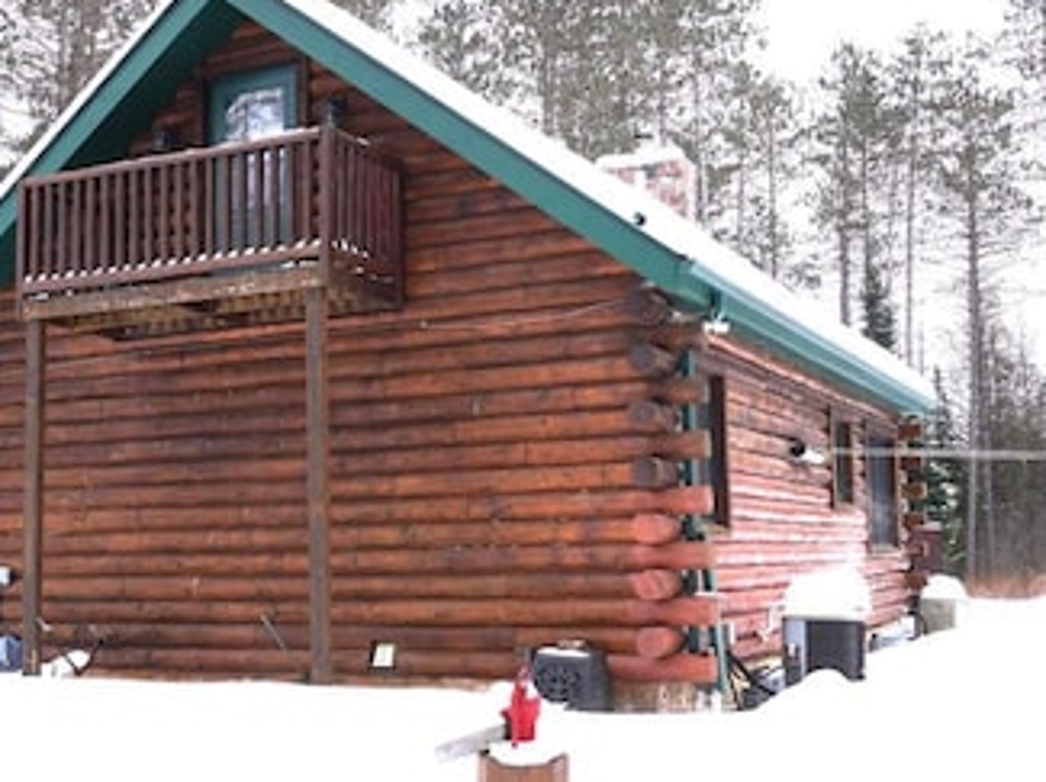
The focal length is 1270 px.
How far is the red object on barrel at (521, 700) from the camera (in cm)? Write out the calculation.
Endpoints: (524, 663), (515, 746)
True size ≈ 34.5 cm
Size in pixels = √((524 - 515)² + (746 - 663)²) = 83 px
Distance from the camera = focal length · true size / size in pixels = 1270 · 34.5 / 83 = 527.9 cm
